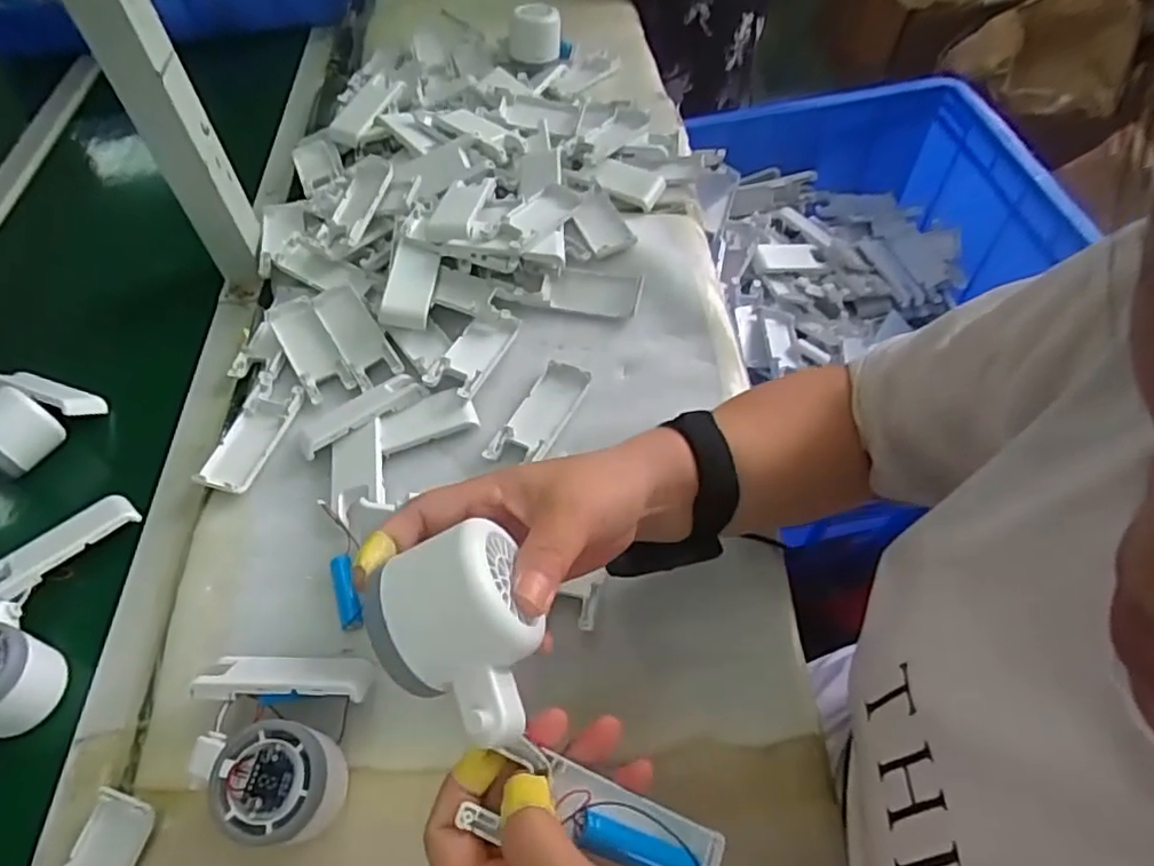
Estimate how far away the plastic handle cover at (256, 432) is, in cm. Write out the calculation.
Endpoints: (283, 358), (204, 487)
Actual size ≈ 12.2 cm
Size in the image = √((283 - 204)² + (487 - 358)²) = 151 px
Focal length ≈ 680 px
Depth = focal length × actual size / size in the image = 680 × 12.2 / 151 = 54.9 cm
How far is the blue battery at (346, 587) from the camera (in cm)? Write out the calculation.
Endpoints: (338, 554), (354, 630)
Actual size ≈ 5.3 cm
Size in the image = √((354 - 338)² + (630 - 554)²) = 78 px
Depth = focal length × actual size / size in the image = 680 × 5.3 / 78 = 46.2 cm
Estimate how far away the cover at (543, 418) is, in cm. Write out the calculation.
Endpoints: (579, 368), (508, 461)
Actual size ≈ 9.2 cm
Size in the image = √((579 - 508)² + (461 - 368)²) = 117 px
Depth = focal length × actual size / size in the image = 680 × 9.2 / 117 = 53.5 cm
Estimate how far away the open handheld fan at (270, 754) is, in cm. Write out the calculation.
Endpoints: (277, 656), (277, 846)
Actual size ≈ 10.9 cm
Size in the image = 846 - 656 = 190 px
Depth = focal length × actual size / size in the image = 680 × 10.9 / 190 = 39.0 cm
